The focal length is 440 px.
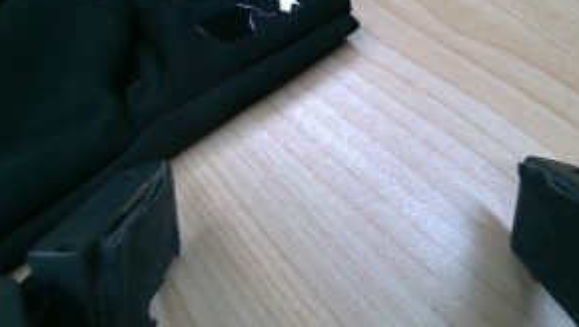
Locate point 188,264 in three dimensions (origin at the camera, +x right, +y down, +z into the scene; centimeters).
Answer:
(-2.3, 2.3, 10.3)

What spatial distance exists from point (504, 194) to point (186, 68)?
0.295 feet

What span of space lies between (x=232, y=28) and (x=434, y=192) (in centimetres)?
7.2

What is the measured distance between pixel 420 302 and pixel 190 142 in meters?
0.070

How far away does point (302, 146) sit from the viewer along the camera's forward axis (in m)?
0.116

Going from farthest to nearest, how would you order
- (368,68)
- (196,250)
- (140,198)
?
(368,68) > (196,250) > (140,198)

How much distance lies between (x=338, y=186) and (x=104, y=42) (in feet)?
0.248

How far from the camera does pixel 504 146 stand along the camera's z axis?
11.5cm

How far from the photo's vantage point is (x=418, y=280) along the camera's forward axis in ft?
0.326

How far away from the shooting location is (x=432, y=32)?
0.437 feet

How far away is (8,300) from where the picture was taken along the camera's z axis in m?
0.057

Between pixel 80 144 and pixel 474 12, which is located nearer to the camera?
pixel 80 144

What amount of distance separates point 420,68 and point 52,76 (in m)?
0.102

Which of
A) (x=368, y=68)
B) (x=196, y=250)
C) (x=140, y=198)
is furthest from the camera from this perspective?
(x=368, y=68)

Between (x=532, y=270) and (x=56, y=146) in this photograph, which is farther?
(x=56, y=146)

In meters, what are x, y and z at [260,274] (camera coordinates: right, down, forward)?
(-0.007, 0.025, 0.101)

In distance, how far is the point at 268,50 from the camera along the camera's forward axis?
123mm

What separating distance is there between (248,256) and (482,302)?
0.054m

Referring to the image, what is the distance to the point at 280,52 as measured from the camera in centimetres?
12.5

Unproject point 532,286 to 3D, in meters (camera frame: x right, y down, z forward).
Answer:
(0.056, 0.028, 0.098)

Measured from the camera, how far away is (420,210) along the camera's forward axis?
4.21 inches

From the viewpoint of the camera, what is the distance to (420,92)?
12.3 cm
